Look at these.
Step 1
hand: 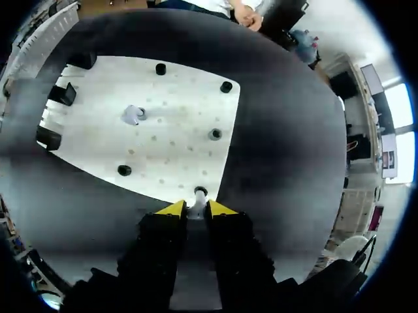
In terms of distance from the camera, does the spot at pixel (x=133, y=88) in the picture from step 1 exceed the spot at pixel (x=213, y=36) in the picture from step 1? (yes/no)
No
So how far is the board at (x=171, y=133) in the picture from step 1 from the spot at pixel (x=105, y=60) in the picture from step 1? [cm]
15.8 cm
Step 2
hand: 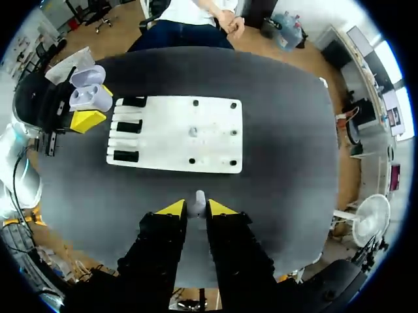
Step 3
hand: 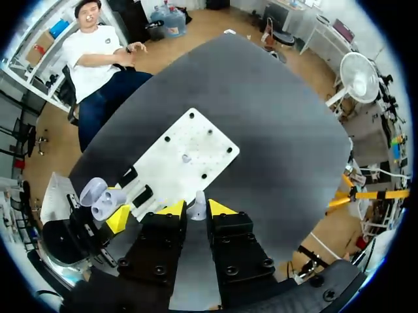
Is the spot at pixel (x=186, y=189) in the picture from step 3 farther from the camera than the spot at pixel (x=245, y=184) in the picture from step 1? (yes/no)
Yes
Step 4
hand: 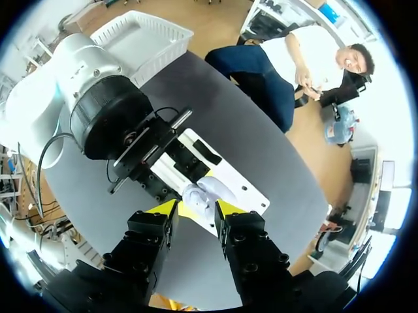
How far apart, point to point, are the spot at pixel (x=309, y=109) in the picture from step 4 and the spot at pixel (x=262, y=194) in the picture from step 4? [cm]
166.0 cm
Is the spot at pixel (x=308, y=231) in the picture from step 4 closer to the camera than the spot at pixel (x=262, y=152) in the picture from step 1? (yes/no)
No
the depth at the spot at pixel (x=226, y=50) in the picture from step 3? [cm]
37.8 cm
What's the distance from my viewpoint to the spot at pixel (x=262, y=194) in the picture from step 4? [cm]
33.7 cm
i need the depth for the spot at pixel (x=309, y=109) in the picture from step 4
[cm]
128.9 cm
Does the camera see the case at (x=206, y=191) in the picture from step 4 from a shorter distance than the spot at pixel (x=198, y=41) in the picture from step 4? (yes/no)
Yes
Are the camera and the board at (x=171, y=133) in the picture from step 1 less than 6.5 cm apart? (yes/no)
No
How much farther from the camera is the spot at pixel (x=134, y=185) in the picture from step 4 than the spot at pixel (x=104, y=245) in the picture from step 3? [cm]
17.1 cm
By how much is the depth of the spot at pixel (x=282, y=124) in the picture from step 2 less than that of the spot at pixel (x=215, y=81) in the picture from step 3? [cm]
6.2 cm
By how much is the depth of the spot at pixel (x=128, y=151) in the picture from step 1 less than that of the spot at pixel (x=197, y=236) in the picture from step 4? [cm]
17.6 cm
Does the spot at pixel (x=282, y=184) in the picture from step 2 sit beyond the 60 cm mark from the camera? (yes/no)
No
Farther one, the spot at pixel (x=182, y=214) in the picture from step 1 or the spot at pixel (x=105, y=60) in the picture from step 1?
The spot at pixel (x=105, y=60) in the picture from step 1
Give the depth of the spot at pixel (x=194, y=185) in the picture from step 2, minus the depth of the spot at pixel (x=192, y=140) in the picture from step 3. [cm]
-4.8 cm
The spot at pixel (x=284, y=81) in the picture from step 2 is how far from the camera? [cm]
30.6 cm
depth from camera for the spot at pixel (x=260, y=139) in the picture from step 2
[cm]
28.4 cm
